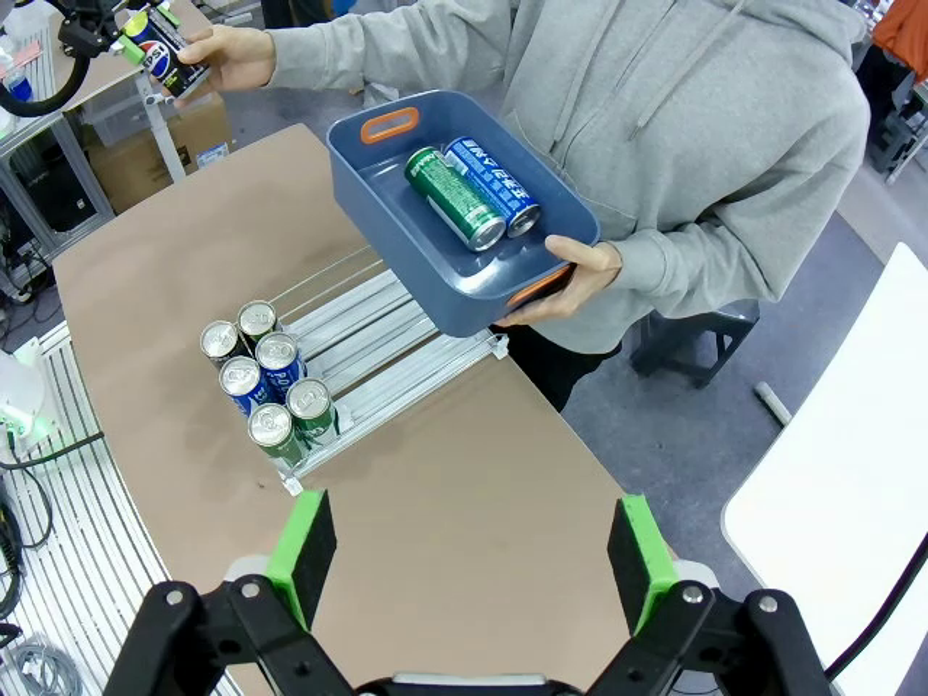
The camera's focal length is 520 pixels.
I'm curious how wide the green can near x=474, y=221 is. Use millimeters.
Probably around 47 millimeters.

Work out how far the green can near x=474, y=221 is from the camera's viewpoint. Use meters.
0.543 meters or so.

